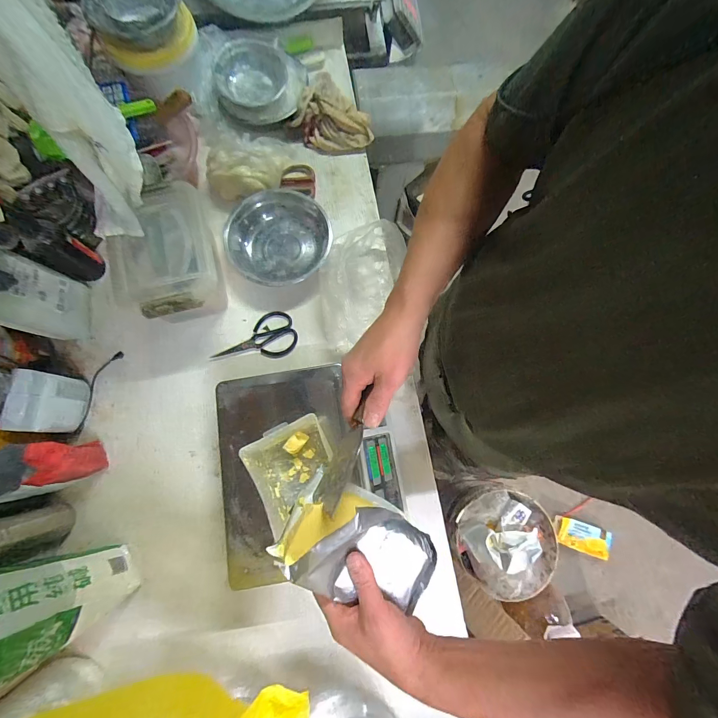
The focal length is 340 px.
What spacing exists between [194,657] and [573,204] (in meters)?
0.847

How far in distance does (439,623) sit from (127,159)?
1080 millimetres

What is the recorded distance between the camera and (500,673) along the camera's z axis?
313 millimetres

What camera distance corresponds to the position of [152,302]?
58.6cm

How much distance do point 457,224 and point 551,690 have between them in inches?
17.07

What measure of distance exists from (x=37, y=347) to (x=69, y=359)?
5.4cm

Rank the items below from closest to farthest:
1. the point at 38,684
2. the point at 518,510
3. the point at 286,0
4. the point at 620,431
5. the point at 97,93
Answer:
the point at 620,431, the point at 97,93, the point at 38,684, the point at 286,0, the point at 518,510

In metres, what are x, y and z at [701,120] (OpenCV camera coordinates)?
(0.163, -0.114, 0.158)

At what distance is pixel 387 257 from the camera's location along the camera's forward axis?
2.546ft

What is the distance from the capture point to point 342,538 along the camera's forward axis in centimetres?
31.3

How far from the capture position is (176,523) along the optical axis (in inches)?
25.93

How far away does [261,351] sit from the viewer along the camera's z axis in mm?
719

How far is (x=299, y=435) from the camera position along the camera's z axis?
1.801 feet

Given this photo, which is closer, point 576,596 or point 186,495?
point 186,495

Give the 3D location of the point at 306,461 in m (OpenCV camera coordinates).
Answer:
(-0.085, 0.167, 0.563)

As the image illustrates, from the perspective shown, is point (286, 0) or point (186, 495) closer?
point (186, 495)

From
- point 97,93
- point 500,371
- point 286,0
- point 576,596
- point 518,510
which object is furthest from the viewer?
point 576,596

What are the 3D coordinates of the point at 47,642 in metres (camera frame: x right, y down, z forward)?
(-0.429, 0.390, 0.480)

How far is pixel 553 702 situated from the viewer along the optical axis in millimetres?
285

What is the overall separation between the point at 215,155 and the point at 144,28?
213 millimetres

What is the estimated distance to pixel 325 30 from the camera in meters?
0.858

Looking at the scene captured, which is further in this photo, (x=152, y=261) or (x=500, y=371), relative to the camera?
(x=152, y=261)

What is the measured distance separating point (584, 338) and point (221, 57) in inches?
37.06
